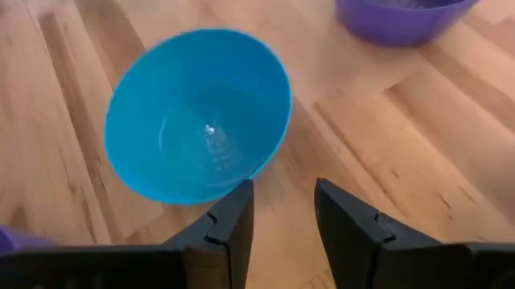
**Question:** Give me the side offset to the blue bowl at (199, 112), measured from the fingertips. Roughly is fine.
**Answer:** 6 centimeters to the left.

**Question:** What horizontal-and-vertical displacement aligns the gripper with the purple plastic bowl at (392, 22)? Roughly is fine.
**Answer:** 8 centimeters to the right / 7 centimeters up.

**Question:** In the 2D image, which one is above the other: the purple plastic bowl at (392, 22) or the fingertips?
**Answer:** The purple plastic bowl at (392, 22).

